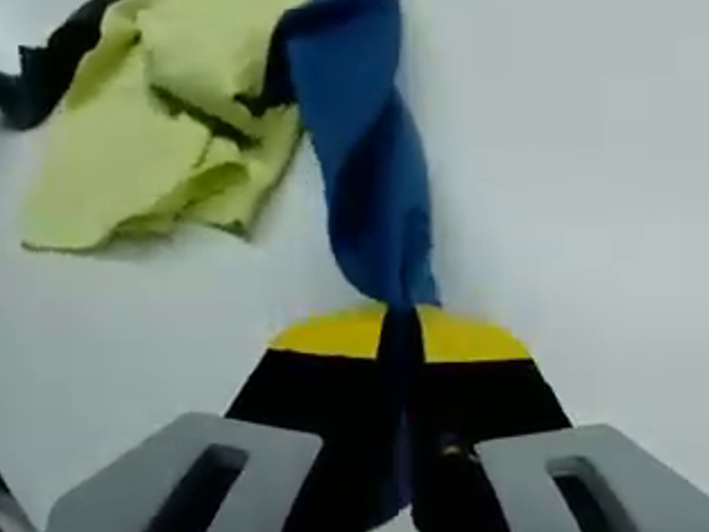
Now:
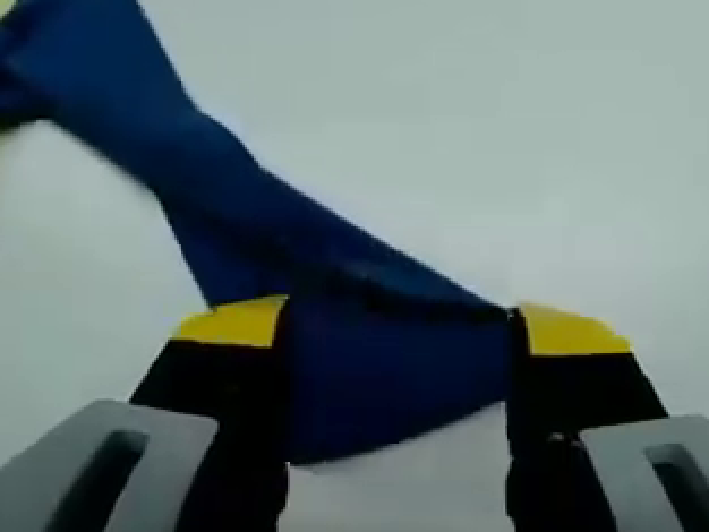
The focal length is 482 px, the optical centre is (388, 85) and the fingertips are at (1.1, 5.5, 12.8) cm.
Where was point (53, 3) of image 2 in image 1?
[338, 12]
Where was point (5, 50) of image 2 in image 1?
[290, 50]
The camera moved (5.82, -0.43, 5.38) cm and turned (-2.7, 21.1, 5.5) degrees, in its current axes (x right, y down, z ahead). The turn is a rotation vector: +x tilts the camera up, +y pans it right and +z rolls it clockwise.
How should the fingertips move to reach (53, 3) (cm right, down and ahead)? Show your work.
Same point in image 1: (338, 12)
Lens distortion: too large to triangulate
Estimated depth ≈ 23.4 cm
Right of the camera ≈ -20.1 cm
Down from the camera ≈ -5.0 cm
Offset = (right, down, depth) - fingertips = (-20.1, -5.0, 23.4) - (1.1, 5.5, 12.8) = (-21.2, -10.5, 10.6) cm
Between the fingers? no
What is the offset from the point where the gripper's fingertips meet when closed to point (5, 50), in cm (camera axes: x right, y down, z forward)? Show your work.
Same point in image 1: (290, 50)
Lens distortion: too large to triangulate
Estimated depth ≈ 20.6 cm
Right of the camera ≈ -21.4 cm
Down from the camera ≈ -2.0 cm
Offset = (right, down, depth) - fingertips = (-21.4, -2.0, 20.6) - (1.1, 5.5, 12.8) = (-22.5, -7.5, 7.8) cm
Between the fingers? no
